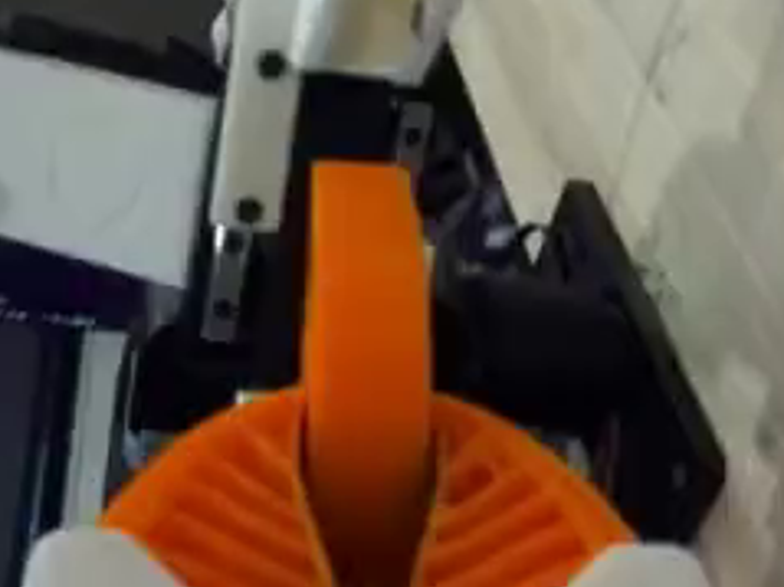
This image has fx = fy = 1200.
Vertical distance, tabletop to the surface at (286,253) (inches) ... 6.7
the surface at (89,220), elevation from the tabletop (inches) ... 8.9
